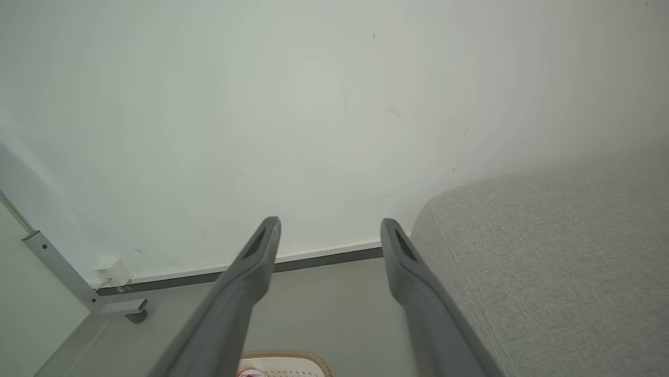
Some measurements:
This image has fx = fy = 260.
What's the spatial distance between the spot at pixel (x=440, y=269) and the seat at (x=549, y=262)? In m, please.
about 0.119 metres
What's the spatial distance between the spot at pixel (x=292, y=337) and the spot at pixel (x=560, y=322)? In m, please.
about 0.592 metres
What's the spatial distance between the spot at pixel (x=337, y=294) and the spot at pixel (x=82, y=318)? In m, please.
about 0.810 metres
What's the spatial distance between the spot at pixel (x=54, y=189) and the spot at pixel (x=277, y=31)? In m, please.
about 0.860 metres
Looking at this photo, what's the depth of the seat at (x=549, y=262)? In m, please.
about 0.248 metres
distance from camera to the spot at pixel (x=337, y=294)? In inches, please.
about 29.2 inches
